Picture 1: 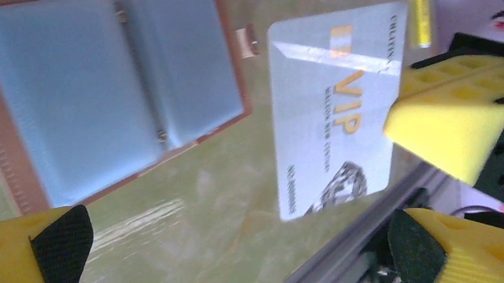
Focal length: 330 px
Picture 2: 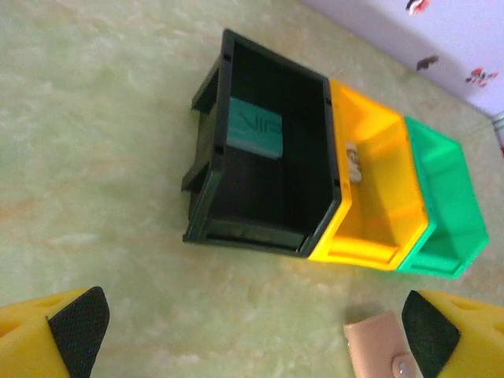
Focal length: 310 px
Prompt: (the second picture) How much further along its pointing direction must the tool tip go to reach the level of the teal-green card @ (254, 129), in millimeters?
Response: 257

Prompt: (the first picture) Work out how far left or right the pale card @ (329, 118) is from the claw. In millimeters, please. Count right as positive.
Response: 33

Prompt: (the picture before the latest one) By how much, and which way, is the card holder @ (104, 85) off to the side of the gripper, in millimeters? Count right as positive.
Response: -71

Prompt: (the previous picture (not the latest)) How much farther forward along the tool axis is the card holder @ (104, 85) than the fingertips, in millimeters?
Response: 81

